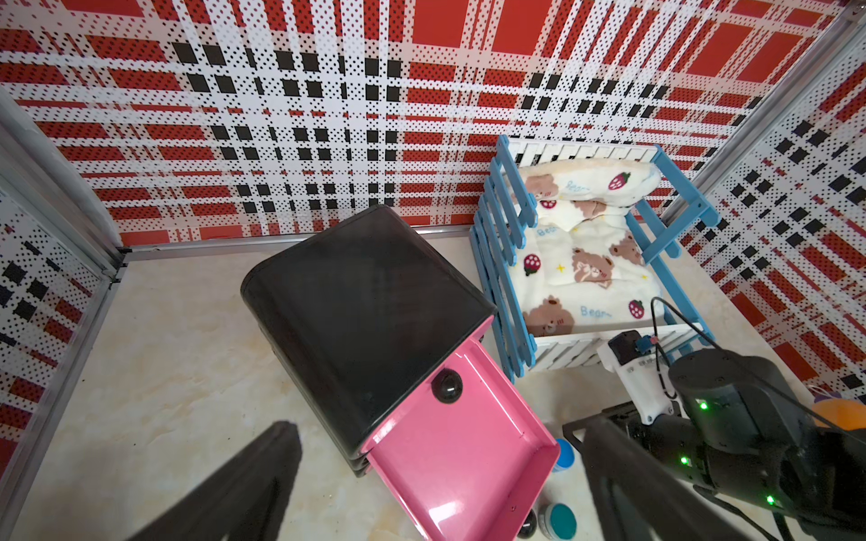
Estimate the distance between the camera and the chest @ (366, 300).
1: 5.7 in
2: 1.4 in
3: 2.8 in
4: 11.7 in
4
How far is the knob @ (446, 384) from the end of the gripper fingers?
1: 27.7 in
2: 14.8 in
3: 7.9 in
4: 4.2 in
3
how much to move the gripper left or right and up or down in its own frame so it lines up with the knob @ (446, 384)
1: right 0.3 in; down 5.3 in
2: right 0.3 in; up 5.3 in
1
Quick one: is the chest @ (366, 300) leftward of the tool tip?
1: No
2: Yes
2
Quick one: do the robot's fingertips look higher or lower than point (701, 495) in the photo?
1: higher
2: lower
1
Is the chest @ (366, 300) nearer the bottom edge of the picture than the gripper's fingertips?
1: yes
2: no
2
